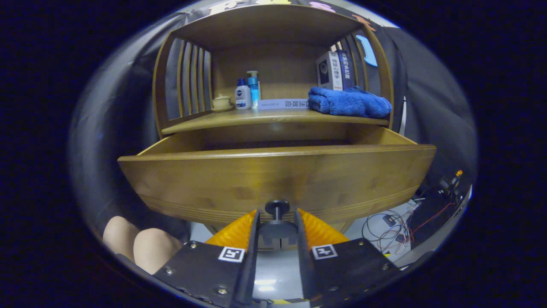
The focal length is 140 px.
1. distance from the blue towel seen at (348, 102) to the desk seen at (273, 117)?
15.1 cm
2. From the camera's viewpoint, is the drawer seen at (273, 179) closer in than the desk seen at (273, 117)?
yes
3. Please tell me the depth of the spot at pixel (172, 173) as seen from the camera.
13.8 cm
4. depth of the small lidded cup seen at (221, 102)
44.9 cm
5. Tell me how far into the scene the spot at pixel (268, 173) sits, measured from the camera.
13.6 cm
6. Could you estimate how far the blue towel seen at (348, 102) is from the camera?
22.5 cm
